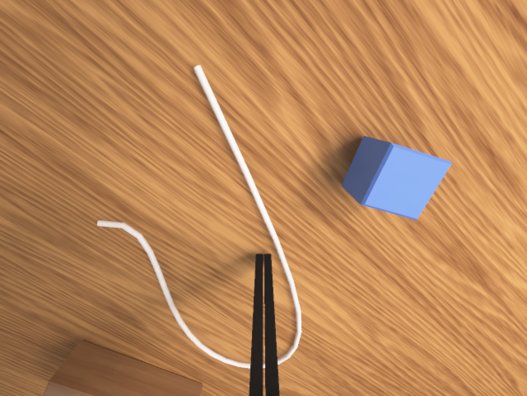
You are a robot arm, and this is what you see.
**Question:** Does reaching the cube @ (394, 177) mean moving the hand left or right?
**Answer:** Right.

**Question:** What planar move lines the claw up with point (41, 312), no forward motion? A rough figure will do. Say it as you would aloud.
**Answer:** Left: eighteen centimetres and down: six centimetres.

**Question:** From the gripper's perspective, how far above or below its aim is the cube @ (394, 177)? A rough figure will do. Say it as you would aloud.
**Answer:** Up: seven centimetres.

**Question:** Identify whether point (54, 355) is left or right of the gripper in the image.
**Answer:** Left.

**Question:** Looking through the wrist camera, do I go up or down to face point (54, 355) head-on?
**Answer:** Down.

